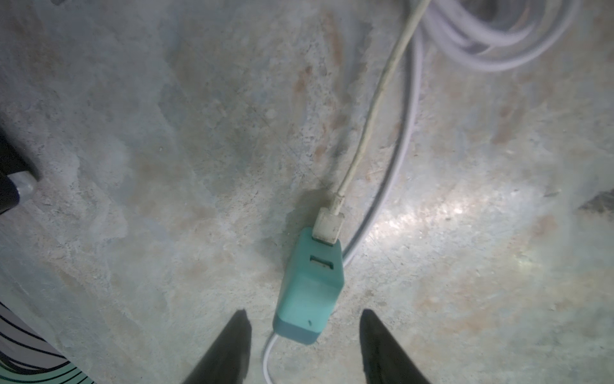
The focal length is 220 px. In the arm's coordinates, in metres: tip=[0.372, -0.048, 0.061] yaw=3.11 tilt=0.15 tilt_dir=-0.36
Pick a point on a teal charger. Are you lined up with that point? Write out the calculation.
Teal charger: pixel (310, 286)
Spot straight below the gripper: (307, 290)
Gap right in the picture ≈ 0.002 m
Gap up in the picture ≈ 0.002 m
Picture right, in the arm's axes = (cos(yaw), sin(yaw)) = (cos(3.11), sin(3.11)) = (-1.000, 0.032)
Picture up, in the arm's axes = (-sin(yaw), cos(yaw)) = (-0.032, -1.000)
Move = gap right × picture right + gap up × picture up = 0.002 × (-1.000, 0.032) + 0.002 × (-0.032, -1.000) = (-0.002, -0.002) m
Goal = tip + move = (0.372, -0.048) + (-0.002, -0.002) = (0.370, -0.050) m
Distance to move = √((-0.002)² + (-0.002)²) = 0.003 m
Lined up (within 0.02 m)? 0.003 < 0.02, so yes
